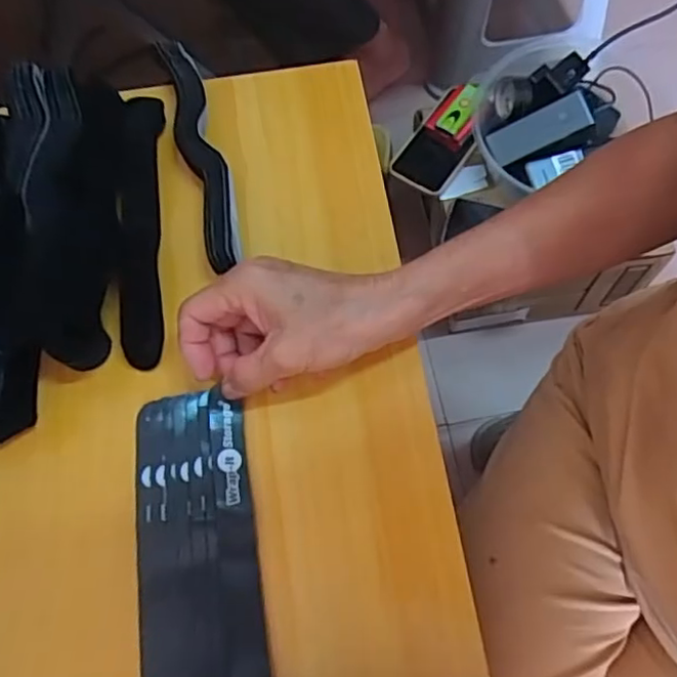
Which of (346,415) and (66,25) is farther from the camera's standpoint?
(66,25)

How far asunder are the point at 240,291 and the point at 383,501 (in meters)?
0.143

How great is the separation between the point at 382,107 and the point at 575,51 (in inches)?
14.57

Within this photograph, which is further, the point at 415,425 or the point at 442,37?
the point at 442,37

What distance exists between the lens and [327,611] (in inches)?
13.43

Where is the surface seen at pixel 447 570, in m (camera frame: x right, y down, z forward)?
(0.059, 0.125, 0.345)

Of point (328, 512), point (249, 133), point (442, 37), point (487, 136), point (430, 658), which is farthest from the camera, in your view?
point (442, 37)

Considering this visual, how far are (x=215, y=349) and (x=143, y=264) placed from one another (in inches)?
3.25

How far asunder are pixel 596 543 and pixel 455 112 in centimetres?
57.3

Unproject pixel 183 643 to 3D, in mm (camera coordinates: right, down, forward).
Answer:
(-78, 154, 337)

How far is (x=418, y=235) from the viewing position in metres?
0.931

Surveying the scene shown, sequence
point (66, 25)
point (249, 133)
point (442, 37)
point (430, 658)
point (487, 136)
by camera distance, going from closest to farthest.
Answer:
point (430, 658)
point (249, 133)
point (487, 136)
point (442, 37)
point (66, 25)

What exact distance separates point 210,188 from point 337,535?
0.226 metres

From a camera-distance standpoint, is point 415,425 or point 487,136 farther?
point 487,136

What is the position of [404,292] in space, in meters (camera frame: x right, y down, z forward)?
(0.035, -0.025, 0.329)

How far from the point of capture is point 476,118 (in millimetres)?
785

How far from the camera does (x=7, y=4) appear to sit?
1.215m

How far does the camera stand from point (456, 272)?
334 millimetres

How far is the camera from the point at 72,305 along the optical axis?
367 mm

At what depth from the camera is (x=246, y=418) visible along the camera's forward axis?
0.376 metres

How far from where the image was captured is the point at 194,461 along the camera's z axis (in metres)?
0.362

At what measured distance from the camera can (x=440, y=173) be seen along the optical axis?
784 mm

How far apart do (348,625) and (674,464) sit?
186 millimetres
